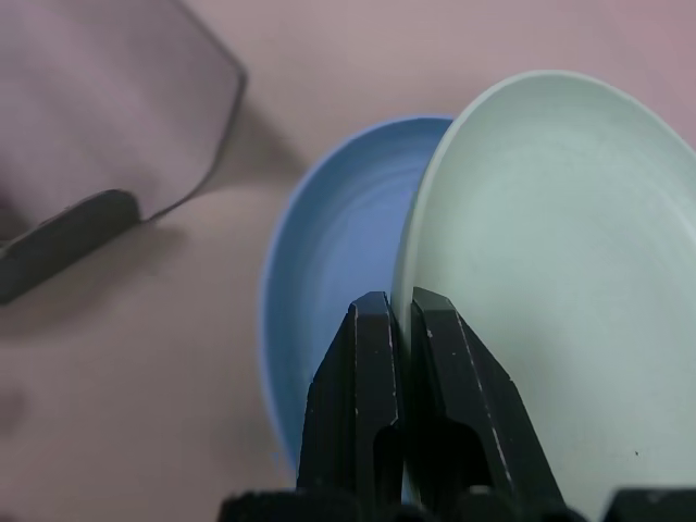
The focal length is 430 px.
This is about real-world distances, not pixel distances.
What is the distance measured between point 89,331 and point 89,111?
9.0 cm

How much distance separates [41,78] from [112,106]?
0.086ft

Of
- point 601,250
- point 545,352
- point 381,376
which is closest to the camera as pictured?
point 381,376

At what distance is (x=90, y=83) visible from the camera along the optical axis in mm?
175

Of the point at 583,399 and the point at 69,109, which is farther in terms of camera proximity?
the point at 69,109

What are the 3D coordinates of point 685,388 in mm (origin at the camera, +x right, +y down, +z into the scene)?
(132, 48, 162)

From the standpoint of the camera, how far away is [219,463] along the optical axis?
0.459 feet

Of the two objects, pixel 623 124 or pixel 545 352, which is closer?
pixel 545 352

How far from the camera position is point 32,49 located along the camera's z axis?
0.555 feet

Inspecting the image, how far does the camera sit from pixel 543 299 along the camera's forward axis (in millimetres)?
142

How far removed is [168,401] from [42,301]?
0.05 meters

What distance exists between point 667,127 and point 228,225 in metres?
0.18

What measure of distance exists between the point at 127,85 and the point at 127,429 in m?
0.14

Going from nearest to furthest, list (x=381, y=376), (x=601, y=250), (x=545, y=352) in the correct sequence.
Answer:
(x=381, y=376) → (x=545, y=352) → (x=601, y=250)

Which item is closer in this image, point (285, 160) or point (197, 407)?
point (197, 407)

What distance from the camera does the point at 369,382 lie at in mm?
67

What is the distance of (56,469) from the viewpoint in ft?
0.41

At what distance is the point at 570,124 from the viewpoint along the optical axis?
156 millimetres

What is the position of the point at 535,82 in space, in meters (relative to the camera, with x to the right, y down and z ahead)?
(0.063, -0.059, 0.138)

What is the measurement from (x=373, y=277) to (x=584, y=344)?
0.270 ft

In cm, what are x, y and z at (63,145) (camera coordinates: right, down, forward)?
(-10.5, -4.5, 15.9)

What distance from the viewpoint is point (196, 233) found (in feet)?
0.55

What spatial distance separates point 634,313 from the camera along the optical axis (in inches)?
6.48
